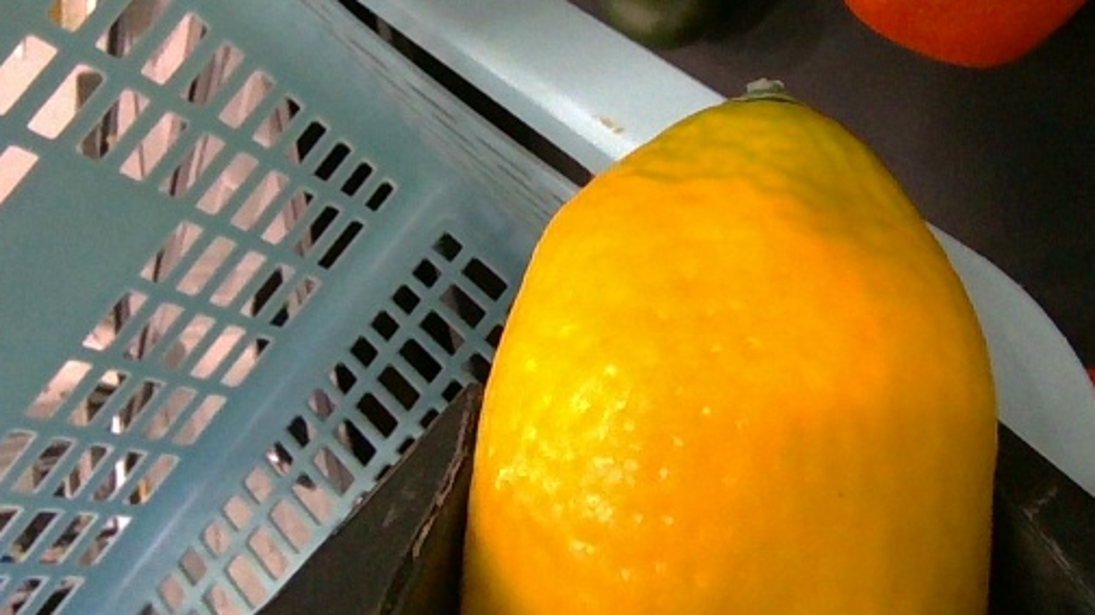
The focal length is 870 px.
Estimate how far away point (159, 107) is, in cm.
25.2
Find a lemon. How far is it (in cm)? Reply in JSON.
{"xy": [728, 533], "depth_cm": 6.4}
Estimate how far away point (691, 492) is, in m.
0.07
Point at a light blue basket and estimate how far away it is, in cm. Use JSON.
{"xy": [231, 240], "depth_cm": 29.6}
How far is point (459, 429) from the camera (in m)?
0.08
